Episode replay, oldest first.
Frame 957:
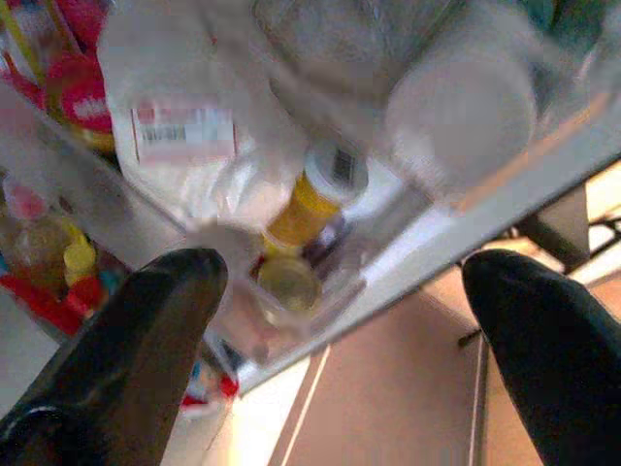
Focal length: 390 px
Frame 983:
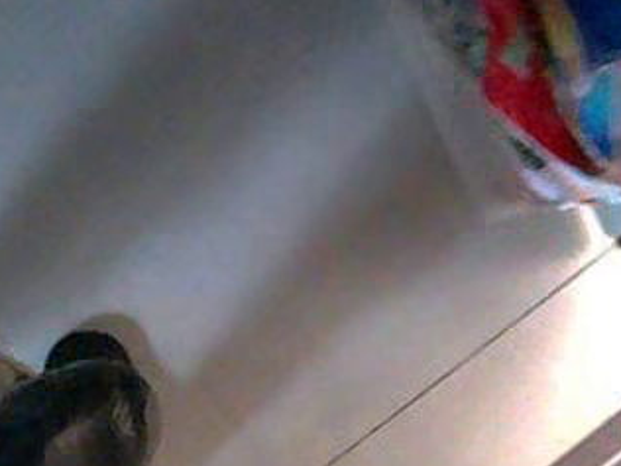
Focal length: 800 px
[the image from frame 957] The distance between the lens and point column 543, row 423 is 73 millimetres.
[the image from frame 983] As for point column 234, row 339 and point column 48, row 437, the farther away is point column 234, row 339.
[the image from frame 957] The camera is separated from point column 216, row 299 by 96 millimetres.
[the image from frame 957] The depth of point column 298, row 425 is 821 millimetres.
